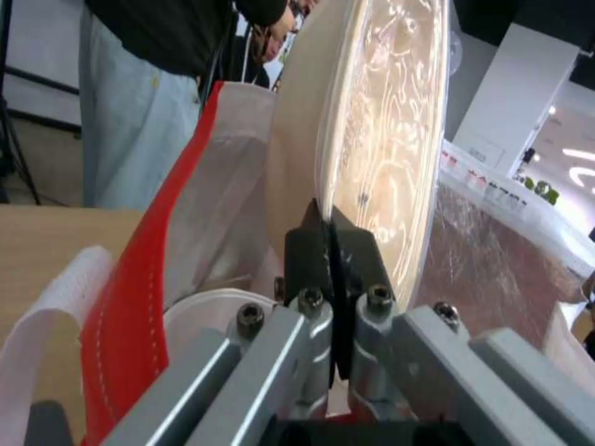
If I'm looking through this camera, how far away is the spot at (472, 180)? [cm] Around 30.0 cm
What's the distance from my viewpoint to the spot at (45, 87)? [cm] Around 206.7 cm
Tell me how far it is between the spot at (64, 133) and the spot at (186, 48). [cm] Around 207.6 cm
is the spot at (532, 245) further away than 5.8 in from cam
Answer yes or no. Yes
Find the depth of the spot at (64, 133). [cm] Around 227.4 cm
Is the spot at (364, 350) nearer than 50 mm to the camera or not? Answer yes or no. No
